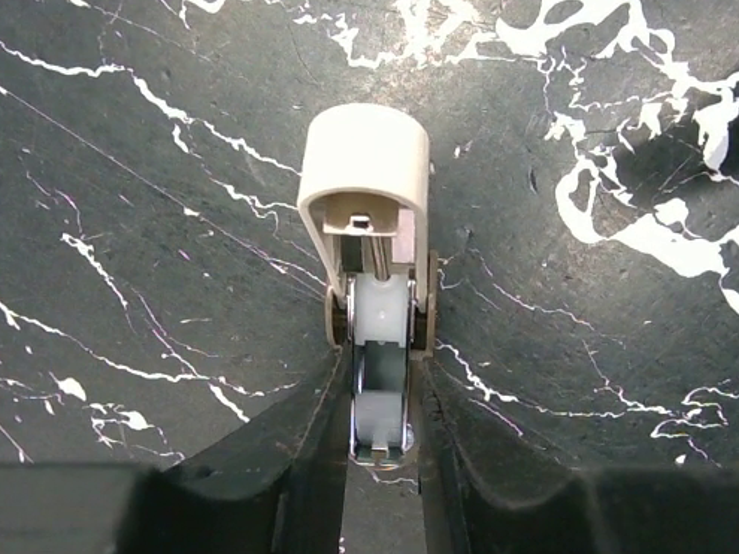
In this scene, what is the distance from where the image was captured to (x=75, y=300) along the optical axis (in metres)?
0.178

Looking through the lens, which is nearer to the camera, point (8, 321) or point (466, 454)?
point (466, 454)

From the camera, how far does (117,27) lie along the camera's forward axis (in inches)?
6.31

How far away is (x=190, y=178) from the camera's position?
0.546 ft

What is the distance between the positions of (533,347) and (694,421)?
5.2 cm

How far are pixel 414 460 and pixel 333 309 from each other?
0.058 meters

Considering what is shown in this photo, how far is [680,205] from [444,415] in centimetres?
9.8

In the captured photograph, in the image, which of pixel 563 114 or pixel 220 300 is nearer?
pixel 563 114

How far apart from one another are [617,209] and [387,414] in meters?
0.083

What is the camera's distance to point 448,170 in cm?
15.8

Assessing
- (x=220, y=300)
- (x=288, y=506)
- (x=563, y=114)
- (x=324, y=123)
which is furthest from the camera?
(x=220, y=300)

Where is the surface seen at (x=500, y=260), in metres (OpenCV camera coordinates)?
(0.036, -0.004, 0.162)

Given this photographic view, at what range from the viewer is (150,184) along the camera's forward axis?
168 mm

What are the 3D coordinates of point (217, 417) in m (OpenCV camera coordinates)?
(-0.047, 0.043, 0.180)

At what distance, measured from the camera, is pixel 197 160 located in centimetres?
16.5

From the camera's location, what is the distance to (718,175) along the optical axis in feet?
0.495

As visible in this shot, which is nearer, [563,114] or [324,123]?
[324,123]

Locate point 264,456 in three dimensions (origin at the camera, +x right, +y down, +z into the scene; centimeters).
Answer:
(-1.5, 2.5, 8.2)

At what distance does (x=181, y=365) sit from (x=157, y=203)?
49 millimetres

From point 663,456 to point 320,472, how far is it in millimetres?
118

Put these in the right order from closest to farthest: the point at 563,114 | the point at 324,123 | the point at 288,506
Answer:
1. the point at 288,506
2. the point at 324,123
3. the point at 563,114

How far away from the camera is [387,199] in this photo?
9.6cm

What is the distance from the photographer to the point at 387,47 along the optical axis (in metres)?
0.154
